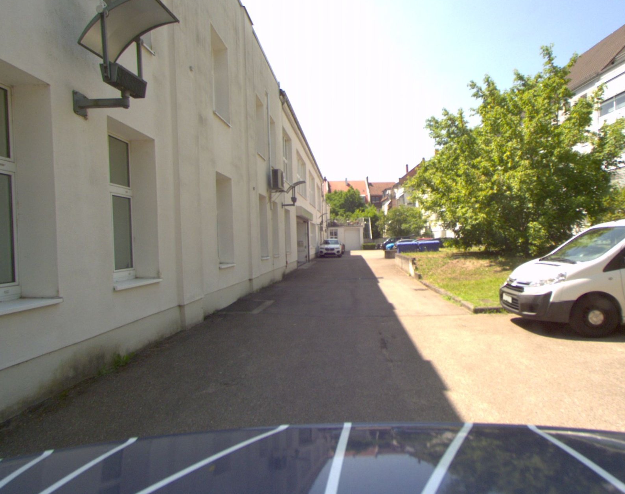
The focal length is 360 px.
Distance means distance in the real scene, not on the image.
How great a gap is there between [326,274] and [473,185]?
347 inches

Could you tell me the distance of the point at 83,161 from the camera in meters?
4.56

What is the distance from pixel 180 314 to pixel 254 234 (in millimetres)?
5134

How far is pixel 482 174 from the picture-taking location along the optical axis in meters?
13.3

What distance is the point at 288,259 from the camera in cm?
1860

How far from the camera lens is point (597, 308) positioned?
16.3ft

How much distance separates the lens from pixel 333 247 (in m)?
32.0

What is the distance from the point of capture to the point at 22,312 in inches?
159

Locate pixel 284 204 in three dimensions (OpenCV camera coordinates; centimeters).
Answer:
(-124, -199, 1707)

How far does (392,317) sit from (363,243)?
4757 centimetres

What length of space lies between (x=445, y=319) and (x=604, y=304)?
293cm

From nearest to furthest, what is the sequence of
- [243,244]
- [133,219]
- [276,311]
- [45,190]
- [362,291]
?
[45,190] → [133,219] → [276,311] → [243,244] → [362,291]

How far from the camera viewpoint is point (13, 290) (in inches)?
159

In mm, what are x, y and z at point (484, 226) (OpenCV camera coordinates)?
(6442, -775, 12750)

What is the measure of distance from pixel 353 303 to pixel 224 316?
3417mm

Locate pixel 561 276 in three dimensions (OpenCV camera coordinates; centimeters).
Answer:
(402, 48, 538)

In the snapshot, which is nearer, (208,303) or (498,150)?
(208,303)

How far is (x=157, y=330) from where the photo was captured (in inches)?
239

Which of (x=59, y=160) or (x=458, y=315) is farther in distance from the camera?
(x=458, y=315)

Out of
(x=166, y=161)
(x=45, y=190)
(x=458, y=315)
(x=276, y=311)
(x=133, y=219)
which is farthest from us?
(x=276, y=311)

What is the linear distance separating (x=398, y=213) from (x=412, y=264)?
4908cm

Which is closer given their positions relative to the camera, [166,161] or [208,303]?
[166,161]

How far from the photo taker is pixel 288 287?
45.7 feet
